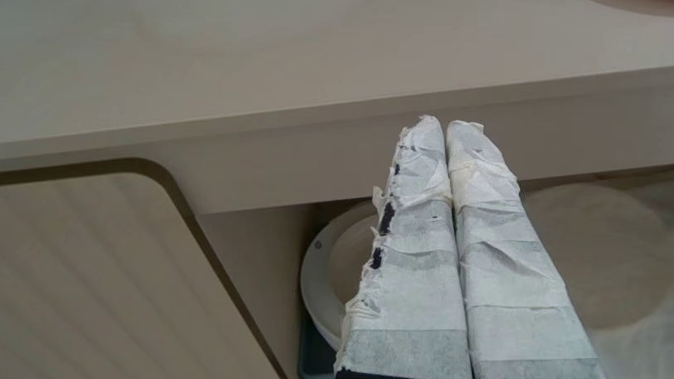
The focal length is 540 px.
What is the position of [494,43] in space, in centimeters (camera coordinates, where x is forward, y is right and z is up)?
(36.8, 11.1, 10.2)

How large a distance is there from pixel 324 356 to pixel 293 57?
0.440 metres

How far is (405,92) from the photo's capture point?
0.346 m

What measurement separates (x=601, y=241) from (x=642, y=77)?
1.480 feet

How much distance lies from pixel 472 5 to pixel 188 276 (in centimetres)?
32.0

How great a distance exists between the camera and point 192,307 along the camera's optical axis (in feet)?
1.660

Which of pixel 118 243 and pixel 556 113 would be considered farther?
pixel 118 243

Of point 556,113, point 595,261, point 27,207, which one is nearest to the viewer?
point 556,113

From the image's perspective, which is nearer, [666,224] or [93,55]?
[93,55]

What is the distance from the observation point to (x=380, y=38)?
0.397 metres

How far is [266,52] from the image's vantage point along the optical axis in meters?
0.410

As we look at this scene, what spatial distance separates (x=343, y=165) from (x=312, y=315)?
1.268ft

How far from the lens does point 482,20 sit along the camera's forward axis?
15.44 inches

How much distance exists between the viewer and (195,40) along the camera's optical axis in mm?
443

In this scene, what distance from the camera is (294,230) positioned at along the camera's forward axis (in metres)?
0.768

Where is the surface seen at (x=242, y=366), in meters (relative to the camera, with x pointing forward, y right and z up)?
(0.587, -0.097, -0.184)

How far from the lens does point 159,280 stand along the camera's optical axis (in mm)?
478

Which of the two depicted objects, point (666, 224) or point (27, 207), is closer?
point (27, 207)

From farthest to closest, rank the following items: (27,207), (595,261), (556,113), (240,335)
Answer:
1. (595,261)
2. (240,335)
3. (27,207)
4. (556,113)

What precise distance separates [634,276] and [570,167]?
1.211 ft

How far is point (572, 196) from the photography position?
771 millimetres

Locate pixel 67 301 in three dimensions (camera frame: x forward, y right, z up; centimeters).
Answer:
(50.6, -23.4, -9.7)

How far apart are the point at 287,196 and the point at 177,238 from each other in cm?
9.3
